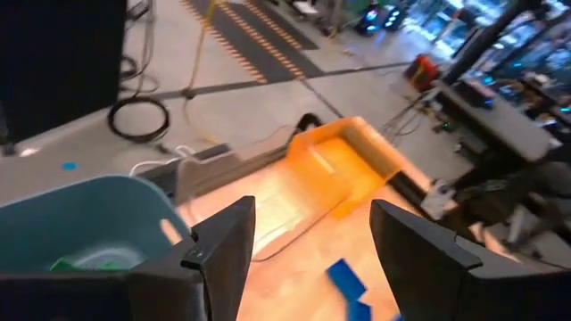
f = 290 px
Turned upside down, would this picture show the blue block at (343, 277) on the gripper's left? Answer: Yes.
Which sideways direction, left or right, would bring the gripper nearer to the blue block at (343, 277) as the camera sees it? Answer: Right.
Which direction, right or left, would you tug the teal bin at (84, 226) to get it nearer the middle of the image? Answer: Right.
